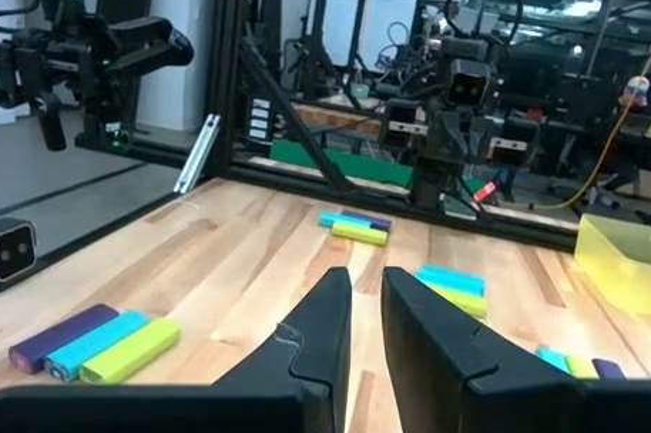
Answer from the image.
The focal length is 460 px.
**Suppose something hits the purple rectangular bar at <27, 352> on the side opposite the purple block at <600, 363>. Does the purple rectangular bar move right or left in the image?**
Right

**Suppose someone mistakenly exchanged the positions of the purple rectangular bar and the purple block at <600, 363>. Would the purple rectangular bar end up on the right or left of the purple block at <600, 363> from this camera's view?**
Right

